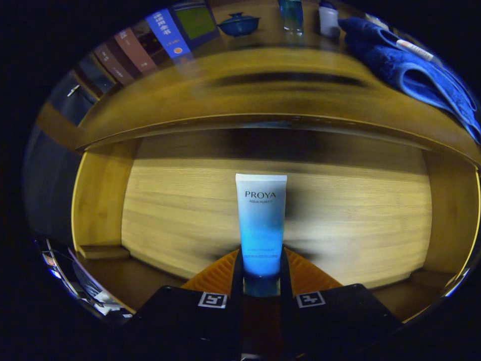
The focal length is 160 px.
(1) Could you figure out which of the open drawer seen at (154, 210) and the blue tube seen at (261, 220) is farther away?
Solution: The open drawer
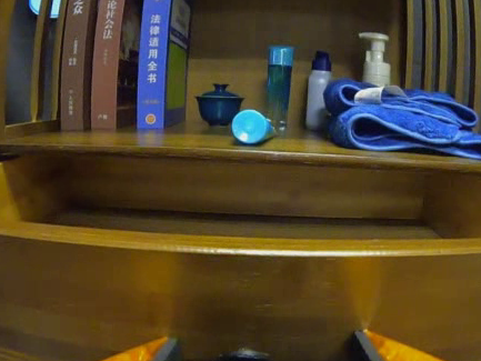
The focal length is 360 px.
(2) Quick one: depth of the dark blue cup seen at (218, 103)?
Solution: Around 0.511m
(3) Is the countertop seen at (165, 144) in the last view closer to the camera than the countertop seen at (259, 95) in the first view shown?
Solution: No
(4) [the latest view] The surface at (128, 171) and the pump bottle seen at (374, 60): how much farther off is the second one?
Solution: Around 0.081m
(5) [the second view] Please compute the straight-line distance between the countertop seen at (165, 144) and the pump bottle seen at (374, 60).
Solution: Around 0.372m
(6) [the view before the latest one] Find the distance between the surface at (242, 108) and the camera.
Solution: Around 0.087m
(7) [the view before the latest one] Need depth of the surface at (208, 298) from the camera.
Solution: Around 0.058m
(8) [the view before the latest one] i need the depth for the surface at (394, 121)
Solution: Around 0.059m
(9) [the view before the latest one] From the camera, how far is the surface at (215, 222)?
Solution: Around 0.166m
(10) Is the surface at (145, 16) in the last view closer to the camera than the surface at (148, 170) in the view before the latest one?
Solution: No
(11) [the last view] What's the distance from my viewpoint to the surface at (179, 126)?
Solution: Around 0.522m
